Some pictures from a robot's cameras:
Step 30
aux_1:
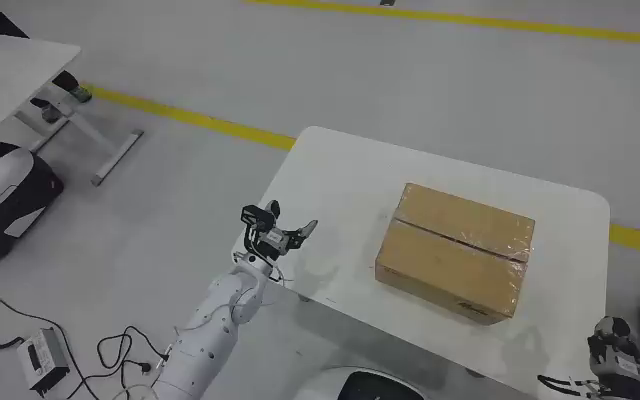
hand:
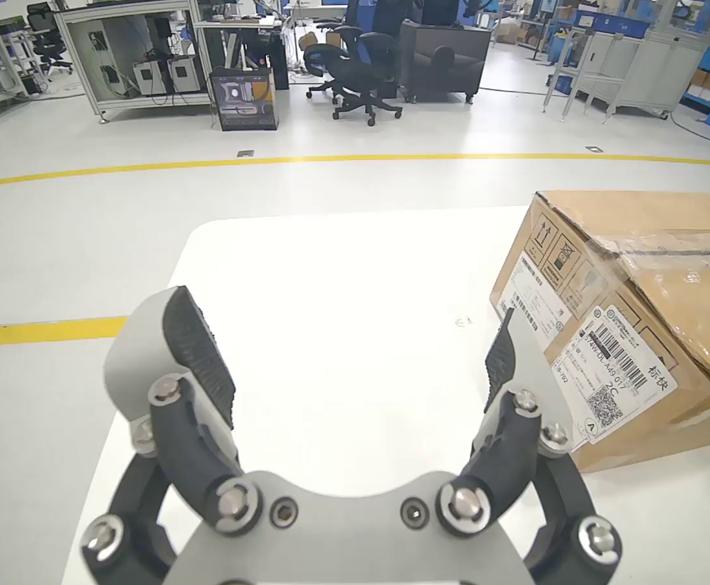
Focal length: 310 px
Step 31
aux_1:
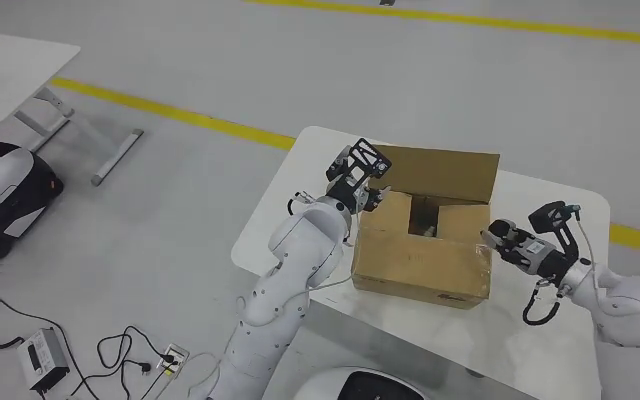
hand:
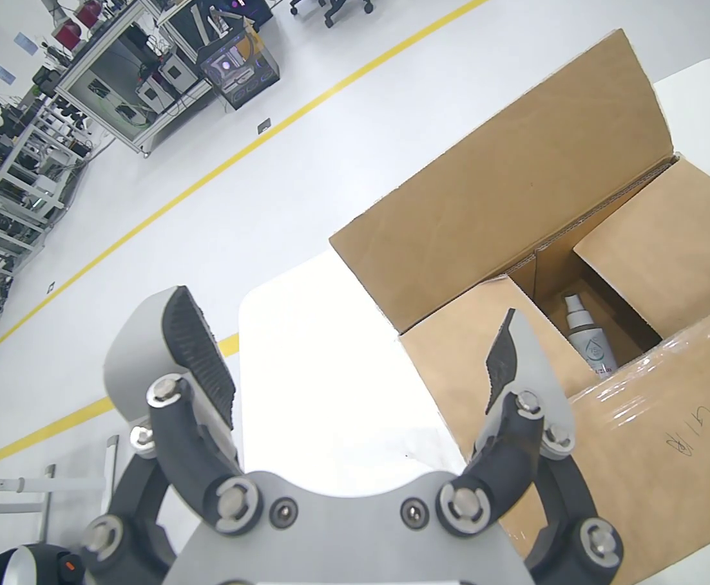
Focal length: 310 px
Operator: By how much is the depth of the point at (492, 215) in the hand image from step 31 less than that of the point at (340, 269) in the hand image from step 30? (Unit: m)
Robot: 0.19 m.
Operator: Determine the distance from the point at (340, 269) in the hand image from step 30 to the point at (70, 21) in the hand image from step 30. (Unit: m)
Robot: 3.57 m.
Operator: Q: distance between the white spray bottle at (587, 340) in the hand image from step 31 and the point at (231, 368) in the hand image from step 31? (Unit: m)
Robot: 1.38 m.
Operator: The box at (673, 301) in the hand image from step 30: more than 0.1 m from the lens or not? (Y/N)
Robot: Y.
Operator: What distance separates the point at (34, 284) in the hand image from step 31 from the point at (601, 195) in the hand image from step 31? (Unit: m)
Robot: 4.77 m.
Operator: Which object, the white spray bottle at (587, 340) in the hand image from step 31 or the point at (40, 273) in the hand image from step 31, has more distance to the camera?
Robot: The point at (40, 273) in the hand image from step 31.
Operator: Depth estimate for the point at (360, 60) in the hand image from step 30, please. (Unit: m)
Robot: 2.67 m.
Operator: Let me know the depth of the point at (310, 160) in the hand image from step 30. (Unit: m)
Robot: 2.20 m.
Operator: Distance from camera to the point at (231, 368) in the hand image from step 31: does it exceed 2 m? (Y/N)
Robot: N.
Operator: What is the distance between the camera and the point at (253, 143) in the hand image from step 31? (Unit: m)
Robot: 2.15 m.
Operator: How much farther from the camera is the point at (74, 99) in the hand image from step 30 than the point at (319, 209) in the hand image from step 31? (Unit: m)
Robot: 1.63 m.
